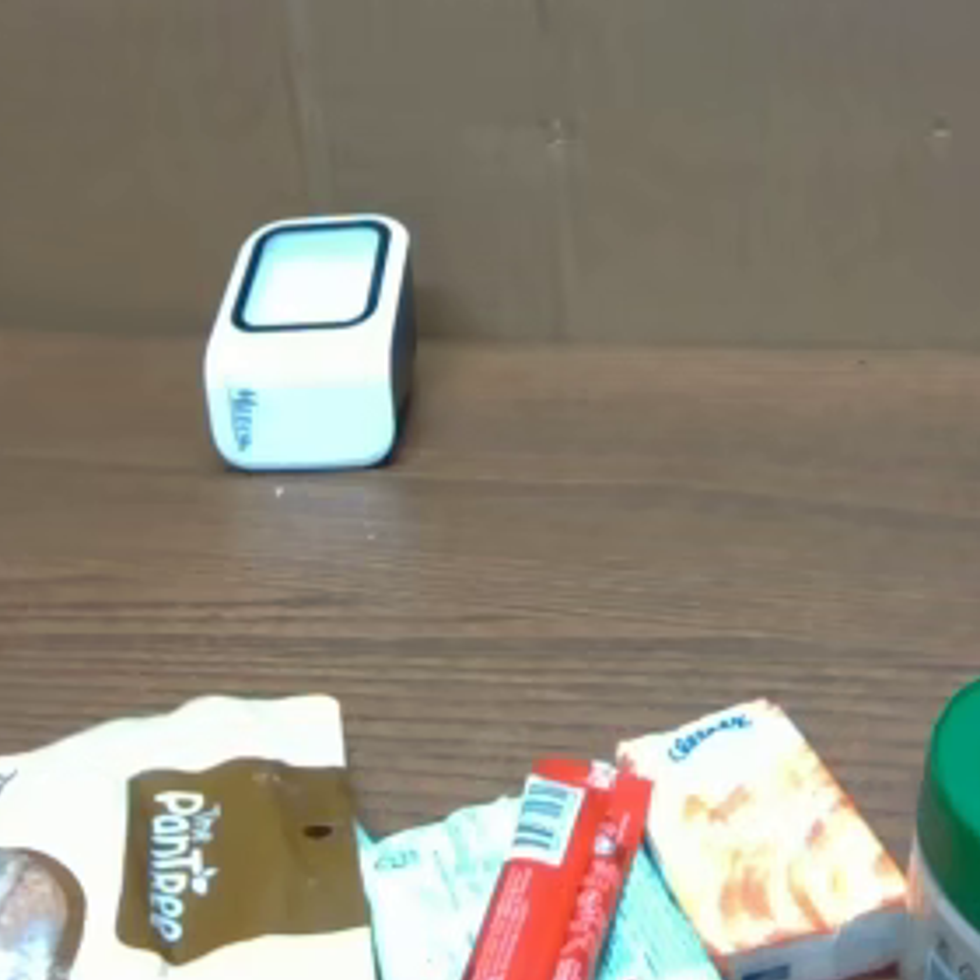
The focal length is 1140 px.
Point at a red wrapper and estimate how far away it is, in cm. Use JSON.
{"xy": [582, 824], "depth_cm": 28.9}
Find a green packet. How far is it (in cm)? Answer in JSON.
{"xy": [425, 869], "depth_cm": 29.5}
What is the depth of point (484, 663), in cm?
40.0
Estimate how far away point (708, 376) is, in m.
0.60
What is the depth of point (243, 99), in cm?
65.5
